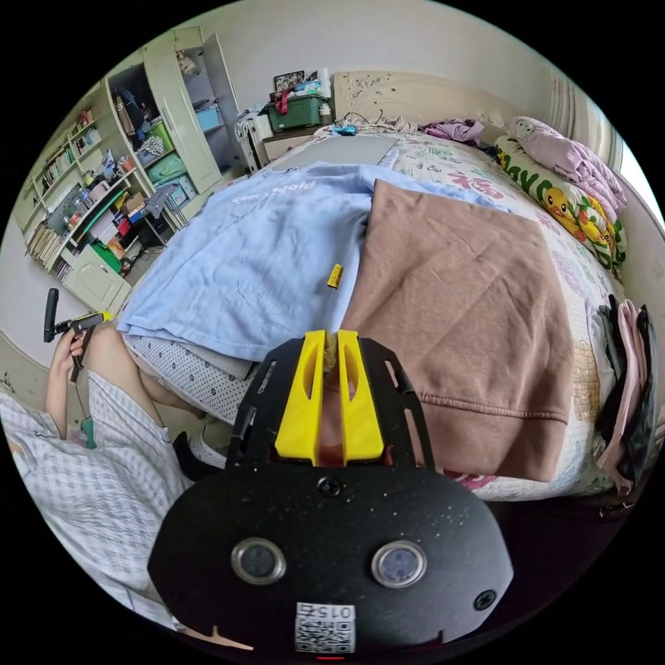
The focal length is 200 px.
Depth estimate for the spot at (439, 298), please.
About 22.3cm
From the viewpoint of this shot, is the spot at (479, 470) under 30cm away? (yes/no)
Yes
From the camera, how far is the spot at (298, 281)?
About 34.7cm
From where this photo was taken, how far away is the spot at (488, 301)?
About 20.5cm
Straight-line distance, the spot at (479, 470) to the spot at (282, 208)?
About 69.4cm
